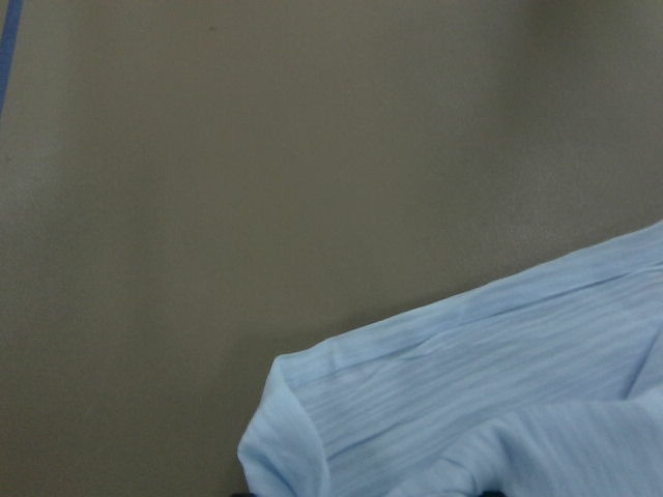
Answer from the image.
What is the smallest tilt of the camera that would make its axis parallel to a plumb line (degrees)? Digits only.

24

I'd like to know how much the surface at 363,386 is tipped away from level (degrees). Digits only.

3

